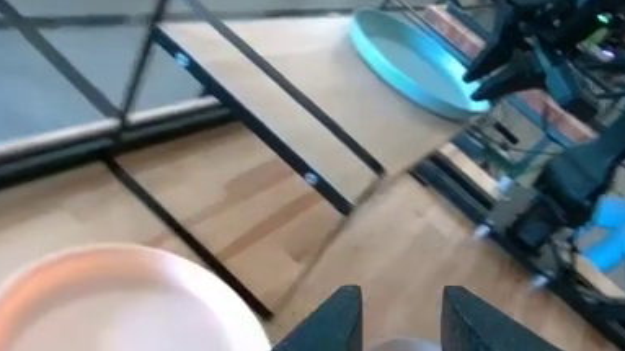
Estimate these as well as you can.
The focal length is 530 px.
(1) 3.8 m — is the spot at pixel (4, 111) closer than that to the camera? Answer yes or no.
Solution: yes
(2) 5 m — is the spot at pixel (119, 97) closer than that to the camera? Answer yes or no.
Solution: yes
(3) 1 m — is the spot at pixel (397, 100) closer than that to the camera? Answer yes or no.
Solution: yes
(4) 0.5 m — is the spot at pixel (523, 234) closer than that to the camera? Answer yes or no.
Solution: no
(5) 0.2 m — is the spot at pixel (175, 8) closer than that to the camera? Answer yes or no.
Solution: no
